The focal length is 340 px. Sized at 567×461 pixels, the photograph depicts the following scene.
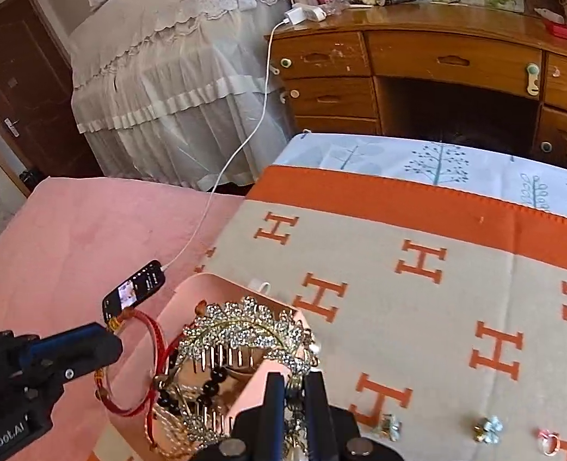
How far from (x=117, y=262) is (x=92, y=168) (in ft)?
8.914

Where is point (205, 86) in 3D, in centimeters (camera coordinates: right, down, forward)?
(-28.6, -55.1, 114.9)

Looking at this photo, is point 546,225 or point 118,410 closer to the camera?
point 118,410

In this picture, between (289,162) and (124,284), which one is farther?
(124,284)

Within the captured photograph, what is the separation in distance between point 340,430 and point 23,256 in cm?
136.4

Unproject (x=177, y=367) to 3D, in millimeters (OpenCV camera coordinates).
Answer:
(-47, 58, 132)

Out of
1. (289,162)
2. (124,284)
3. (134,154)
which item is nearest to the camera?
(289,162)

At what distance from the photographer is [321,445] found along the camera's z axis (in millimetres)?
66

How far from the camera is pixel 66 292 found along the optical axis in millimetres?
713

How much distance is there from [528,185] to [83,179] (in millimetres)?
1364

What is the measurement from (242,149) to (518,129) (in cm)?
101.1

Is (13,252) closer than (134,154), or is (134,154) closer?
(13,252)

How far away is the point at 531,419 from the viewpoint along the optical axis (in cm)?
17.1

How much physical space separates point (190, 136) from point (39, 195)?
83.7 cm

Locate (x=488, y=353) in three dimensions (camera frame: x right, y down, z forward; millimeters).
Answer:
(170, 94, 222)

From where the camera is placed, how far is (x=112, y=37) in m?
1.357

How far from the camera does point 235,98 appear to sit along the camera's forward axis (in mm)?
1134

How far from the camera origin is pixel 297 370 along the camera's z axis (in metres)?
0.115

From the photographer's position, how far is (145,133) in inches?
59.57

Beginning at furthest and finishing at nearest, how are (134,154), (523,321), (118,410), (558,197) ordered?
(134,154), (558,197), (523,321), (118,410)

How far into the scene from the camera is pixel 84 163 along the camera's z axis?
2773mm

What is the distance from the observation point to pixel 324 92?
105.3cm

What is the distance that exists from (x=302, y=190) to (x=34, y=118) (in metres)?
3.051
